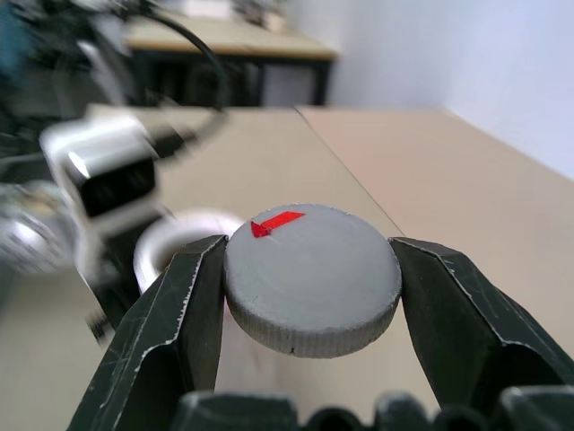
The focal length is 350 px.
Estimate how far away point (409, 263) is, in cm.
9.3
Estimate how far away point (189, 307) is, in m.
0.066
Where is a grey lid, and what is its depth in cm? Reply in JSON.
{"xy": [309, 270], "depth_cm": 9.3}
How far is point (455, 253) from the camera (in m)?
0.079
